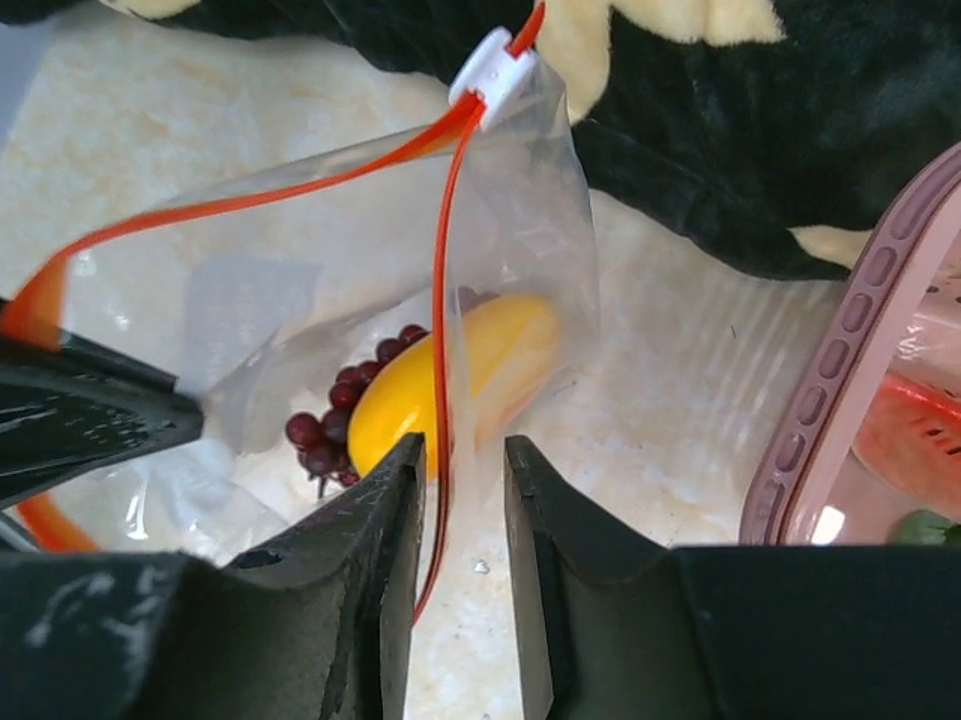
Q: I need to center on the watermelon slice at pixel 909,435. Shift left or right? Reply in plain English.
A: The lateral correction needed for the watermelon slice at pixel 909,435 is to the right.
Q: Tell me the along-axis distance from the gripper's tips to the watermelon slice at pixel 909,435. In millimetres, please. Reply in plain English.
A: The forward distance from the fingertips along the approach axis to the watermelon slice at pixel 909,435 is 60 mm.
